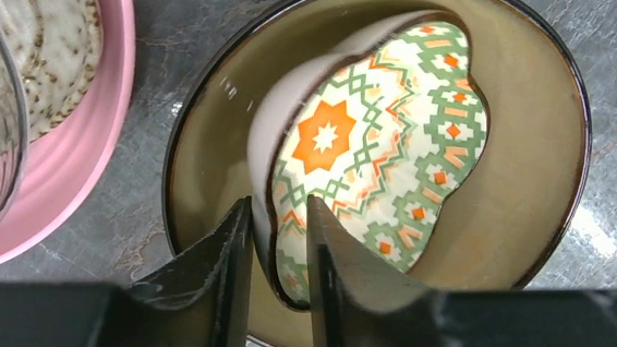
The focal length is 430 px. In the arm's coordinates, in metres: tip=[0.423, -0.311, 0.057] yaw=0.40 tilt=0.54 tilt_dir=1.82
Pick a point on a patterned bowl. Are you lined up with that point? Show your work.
Patterned bowl: pixel (384, 134)
Going straight down, the gripper lands at: (280, 205)
Offset right in the image ≈ 0.040 m
Offset up in the image ≈ 0.019 m
Image right, in the arm's axes = (cos(yaw), sin(yaw)) = (cos(0.40), sin(0.40)) = (0.921, 0.389)
Image up, in the arm's axes = (-sin(yaw), cos(yaw)) = (-0.389, 0.921)
Move = offset right · image right + offset up · image up = 0.040 · (0.921, 0.389) + 0.019 · (-0.389, 0.921) = (0.029, 0.033) m
Target = tip + move = (0.423, -0.311) + (0.029, 0.033) = (0.452, -0.278) m
Distance to move = √(0.029² + 0.033²) = 0.044 m
Lined up (within 0.02 m)? 0.044 ≥ 0.02, so no
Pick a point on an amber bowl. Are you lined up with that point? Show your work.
Amber bowl: pixel (500, 226)
Going straight down, the gripper lands at: (280, 205)
Offset right in the image ≈ 0.078 m
Offset up in the image ≈ -0.009 m
Image right, in the arm's axes = (cos(yaw), sin(yaw)) = (cos(0.40), sin(0.40)) = (0.921, 0.389)
Image up, in the arm's axes = (-sin(yaw), cos(yaw)) = (-0.389, 0.921)
Move = offset right · image right + offset up · image up = 0.078 · (0.921, 0.389) + (-0.009) · (-0.389, 0.921) = (0.075, 0.022) m
Target = tip + move = (0.423, -0.311) + (0.075, 0.022) = (0.498, -0.289) m
Distance to move = √(0.075² + 0.022²) = 0.078 m
Lined up (within 0.02 m)? 0.078 ≥ 0.02, so no
